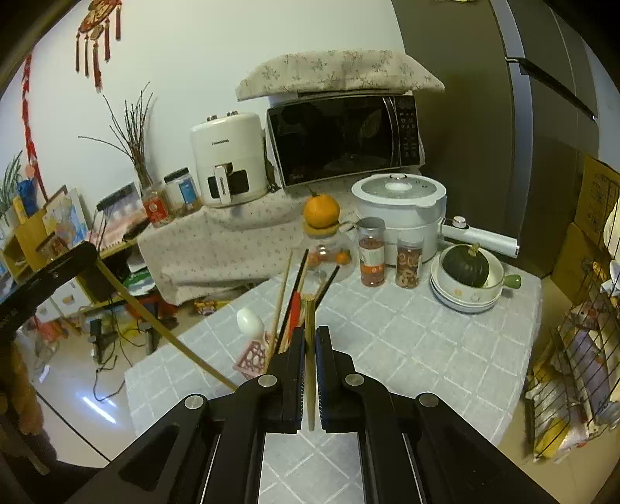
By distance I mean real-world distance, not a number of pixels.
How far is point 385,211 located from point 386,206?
0.012 metres

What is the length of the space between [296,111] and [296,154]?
12.3 cm

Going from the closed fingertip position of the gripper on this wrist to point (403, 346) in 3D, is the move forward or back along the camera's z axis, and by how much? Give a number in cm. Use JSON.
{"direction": "forward", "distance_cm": 25.9}

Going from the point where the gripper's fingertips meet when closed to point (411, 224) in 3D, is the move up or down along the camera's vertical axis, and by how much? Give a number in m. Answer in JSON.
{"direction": "up", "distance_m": 0.139}

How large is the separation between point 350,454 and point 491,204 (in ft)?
2.519

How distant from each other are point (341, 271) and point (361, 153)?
0.352m

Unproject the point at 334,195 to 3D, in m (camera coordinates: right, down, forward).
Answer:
(0.073, -0.244, 0.724)

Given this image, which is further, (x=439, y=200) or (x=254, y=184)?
(x=254, y=184)

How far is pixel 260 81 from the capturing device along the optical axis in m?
0.430

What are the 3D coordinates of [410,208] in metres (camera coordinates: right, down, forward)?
(0.204, -0.132, 0.449)

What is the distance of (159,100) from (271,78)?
23.69 inches

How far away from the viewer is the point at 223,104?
0.713 m

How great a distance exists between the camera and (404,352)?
378 mm

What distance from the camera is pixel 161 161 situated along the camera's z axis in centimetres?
78.6

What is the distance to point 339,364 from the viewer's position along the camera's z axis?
0.304 feet

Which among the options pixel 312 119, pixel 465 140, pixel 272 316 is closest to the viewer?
pixel 272 316

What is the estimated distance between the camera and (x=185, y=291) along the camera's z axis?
80.3 centimetres

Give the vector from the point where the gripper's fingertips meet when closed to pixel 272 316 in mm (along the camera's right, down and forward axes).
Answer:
(-84, 59, 376)

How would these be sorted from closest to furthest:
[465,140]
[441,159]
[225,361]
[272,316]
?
[225,361] → [272,316] → [465,140] → [441,159]

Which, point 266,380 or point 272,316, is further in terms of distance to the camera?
point 272,316

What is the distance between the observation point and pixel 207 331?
499 mm

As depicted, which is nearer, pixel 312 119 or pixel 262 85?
pixel 262 85

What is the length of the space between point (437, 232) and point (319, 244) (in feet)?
0.937

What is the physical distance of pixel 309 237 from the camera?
539mm

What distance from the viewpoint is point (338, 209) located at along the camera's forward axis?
50.4cm

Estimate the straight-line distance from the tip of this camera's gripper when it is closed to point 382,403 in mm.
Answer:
67

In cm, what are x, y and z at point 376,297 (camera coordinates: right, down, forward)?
(13.9, 5.4, 49.6)
